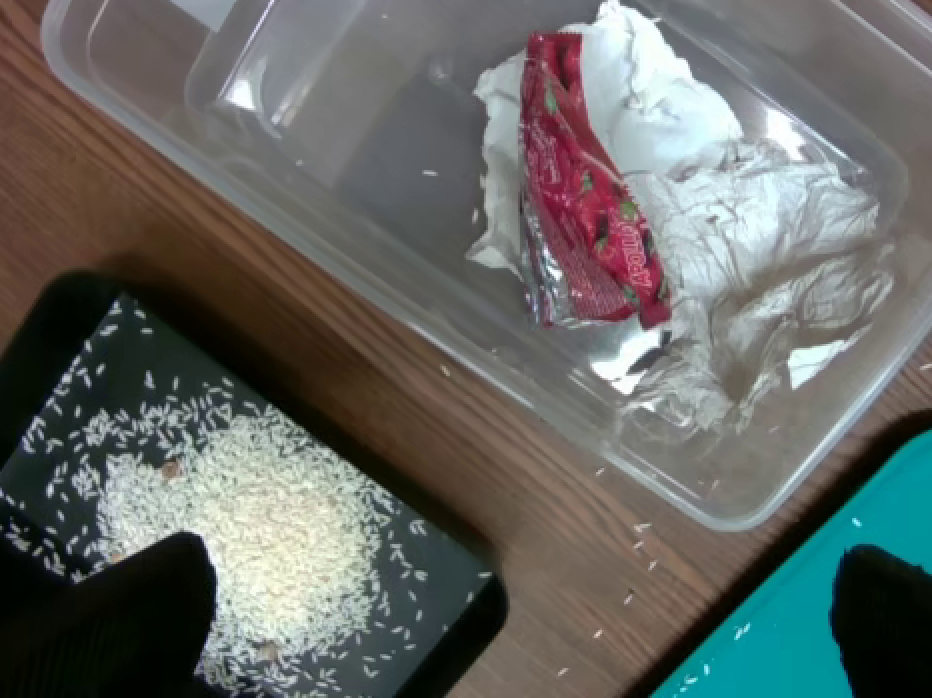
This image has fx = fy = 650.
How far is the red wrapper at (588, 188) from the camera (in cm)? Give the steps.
Physical size ≈ 12.1 cm
Edges: (572, 35), (602, 321)
Size in the image = √((602 - 572)² + (321 - 35)²) = 288 px
Distance from the camera = focal length · physical size / size in the image = 650 · 12.1 / 288 = 27.3 cm
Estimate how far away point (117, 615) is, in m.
0.073
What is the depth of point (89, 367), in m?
0.339
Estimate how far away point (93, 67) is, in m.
0.238
